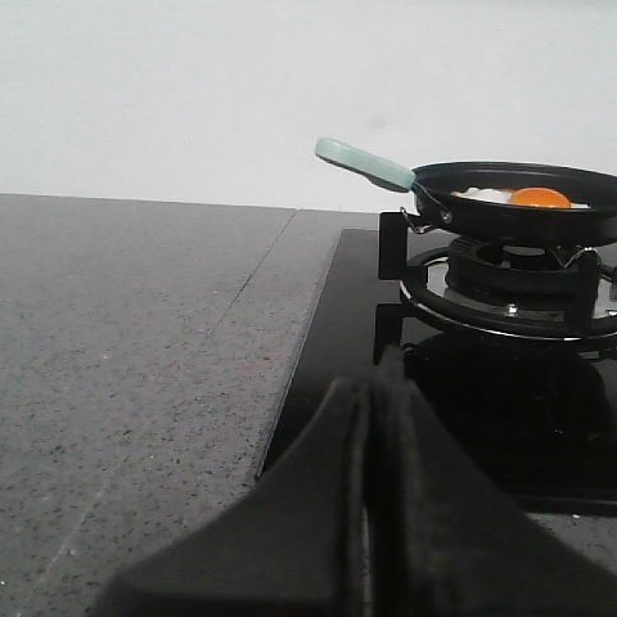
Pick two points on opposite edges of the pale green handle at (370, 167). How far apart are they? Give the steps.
Physical size ≈ 6.2 cm
Endpoints: (315, 146), (412, 184)
Size in the image = √((412 - 315)² + (184 - 146)²) = 104 px
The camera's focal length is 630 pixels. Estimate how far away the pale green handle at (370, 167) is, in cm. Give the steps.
Depth = focal length · physical size / size in the image = 630 · 6.2 / 104 = 37.6 cm
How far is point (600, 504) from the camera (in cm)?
25.3
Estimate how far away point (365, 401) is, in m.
0.116
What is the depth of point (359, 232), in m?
0.636
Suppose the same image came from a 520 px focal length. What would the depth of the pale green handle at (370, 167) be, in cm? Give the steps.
Depth = focal length · physical size / size in the image = 520 · 6.2 / 104 = 31.0 cm
